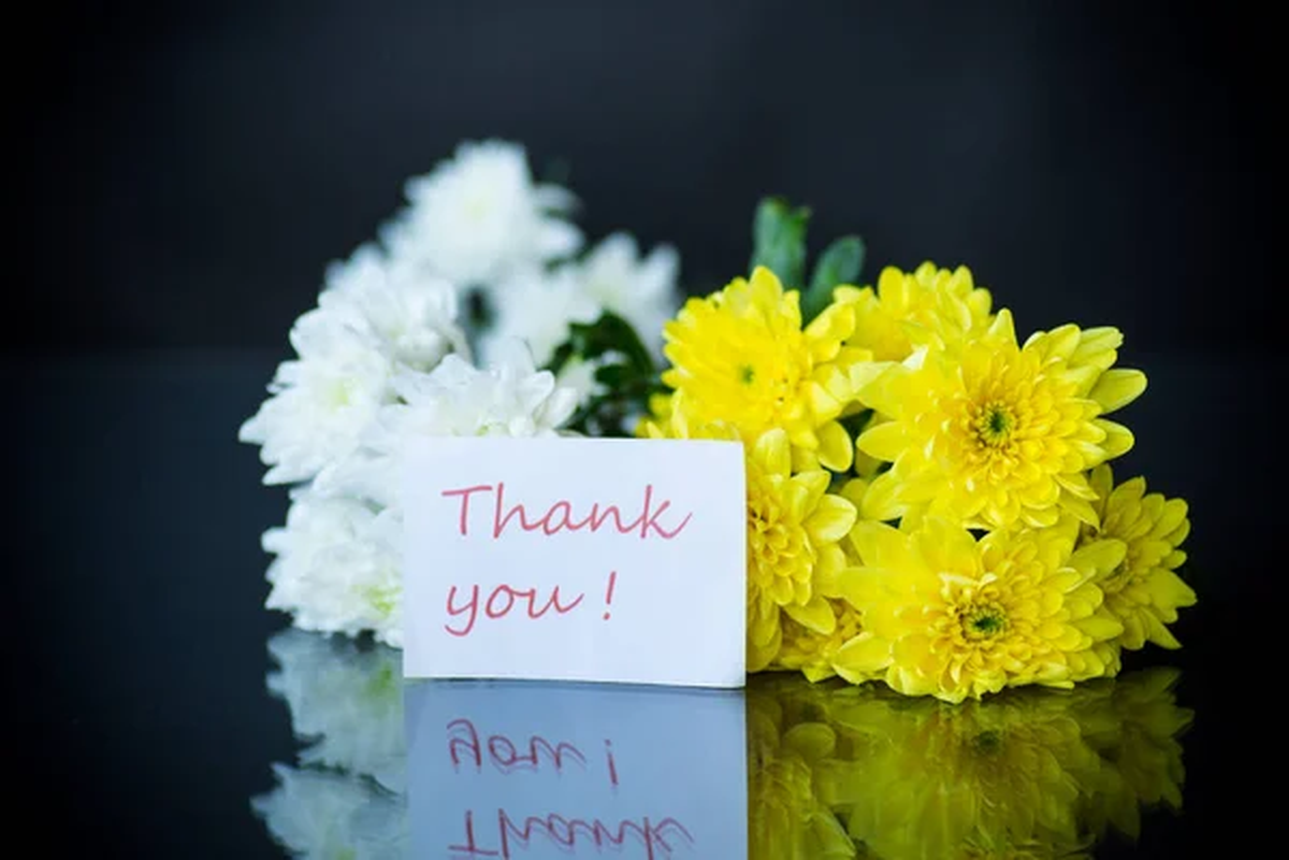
Please tell me how long the yellow chrysanthemum at (1000, 426) is. Answer in millimetres. Tell me briefly.
=> Probably 73 mm.
What's the grasp width for the white greeting card? Answer in millimetres. Tell me briefly.
=> About 90 mm across.
The bouquet of flowers at (778, 364): how long? Answer in millimetres. Tell me briefly.
=> 247 mm, roughly.
What's the distance to the white greeting card from the camera position? Answer in millimetres. Tell me briefly.
=> About 620 mm from the camera.
